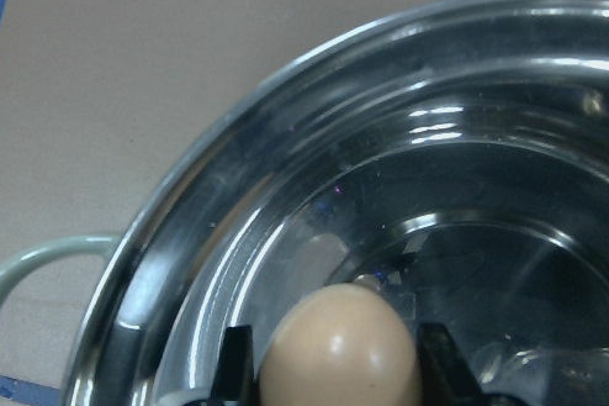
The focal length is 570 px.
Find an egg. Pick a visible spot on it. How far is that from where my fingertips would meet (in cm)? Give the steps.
Where the fingertips would meet: pixel (333, 361), depth ≈ 16.0 cm
Egg: pixel (339, 373), depth ≈ 13.3 cm
Ahead = object depth - fingertip depth = 13.3 - 16.0 = -2.7 cm
Right of the fingertips ≈ -0.1 cm
Down from the fingertips ≈ -0.7 cm
Distance = sqrt(ahead^2 + right^2 + down^2) = sqrt((-2.7)^2 + (-0.1)^2 + (-0.7)^2) = 2.8 cm
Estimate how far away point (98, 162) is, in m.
0.271
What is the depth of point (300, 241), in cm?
17.6
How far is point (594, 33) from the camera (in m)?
0.141
